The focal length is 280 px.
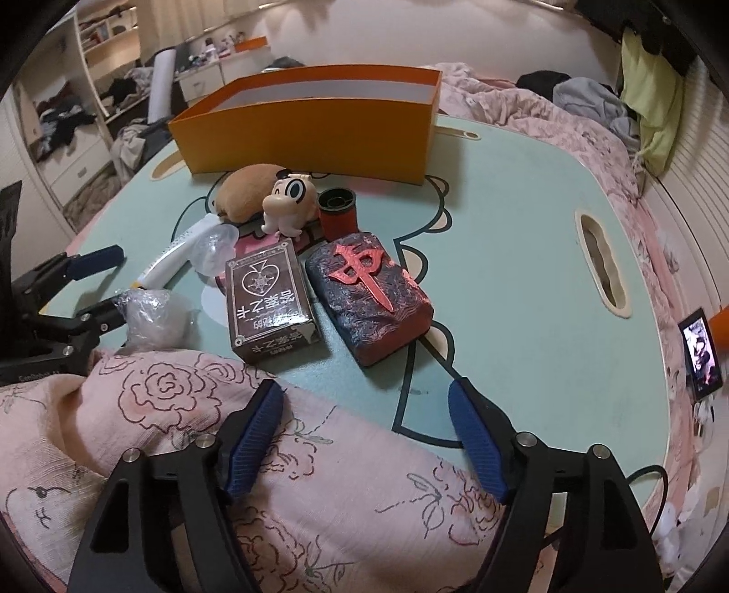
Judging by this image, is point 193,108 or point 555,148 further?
point 555,148

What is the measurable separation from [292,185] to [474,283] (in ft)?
0.384

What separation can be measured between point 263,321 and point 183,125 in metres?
0.216

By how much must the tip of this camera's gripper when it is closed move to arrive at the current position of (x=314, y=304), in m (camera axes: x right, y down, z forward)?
(-0.027, -0.039, 0.016)

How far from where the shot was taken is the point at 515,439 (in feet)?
0.231

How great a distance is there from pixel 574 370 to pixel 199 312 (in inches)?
8.52

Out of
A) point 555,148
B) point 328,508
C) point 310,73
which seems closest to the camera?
point 328,508

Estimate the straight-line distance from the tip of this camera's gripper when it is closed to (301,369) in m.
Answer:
0.032

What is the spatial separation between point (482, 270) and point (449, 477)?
11.3 cm

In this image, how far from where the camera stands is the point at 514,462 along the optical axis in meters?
0.065

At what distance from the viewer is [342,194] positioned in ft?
0.498

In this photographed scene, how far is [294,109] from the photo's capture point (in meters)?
0.153

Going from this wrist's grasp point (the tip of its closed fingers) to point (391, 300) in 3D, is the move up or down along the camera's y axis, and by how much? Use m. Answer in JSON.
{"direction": "up", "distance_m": 0.040}

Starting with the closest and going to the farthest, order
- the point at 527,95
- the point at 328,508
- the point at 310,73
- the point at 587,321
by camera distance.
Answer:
the point at 328,508, the point at 587,321, the point at 310,73, the point at 527,95

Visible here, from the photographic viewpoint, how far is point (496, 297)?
14.3 centimetres

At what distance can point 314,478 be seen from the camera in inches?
3.13

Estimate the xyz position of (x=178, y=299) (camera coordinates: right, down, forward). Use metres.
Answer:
(-0.098, -0.005, 0.125)

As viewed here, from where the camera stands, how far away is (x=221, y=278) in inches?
6.16

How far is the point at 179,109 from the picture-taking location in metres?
1.101

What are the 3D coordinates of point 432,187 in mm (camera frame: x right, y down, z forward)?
(51, -92, 192)

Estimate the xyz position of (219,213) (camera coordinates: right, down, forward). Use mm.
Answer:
(-98, -66, 165)

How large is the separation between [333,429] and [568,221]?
0.226 m

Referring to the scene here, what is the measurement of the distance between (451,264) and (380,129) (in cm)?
10.1

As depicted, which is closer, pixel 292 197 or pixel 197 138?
pixel 292 197

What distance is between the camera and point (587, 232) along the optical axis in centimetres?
17.7

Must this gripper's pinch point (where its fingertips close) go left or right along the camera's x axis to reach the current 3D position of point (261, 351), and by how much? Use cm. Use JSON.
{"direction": "left", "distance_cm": 4.9}
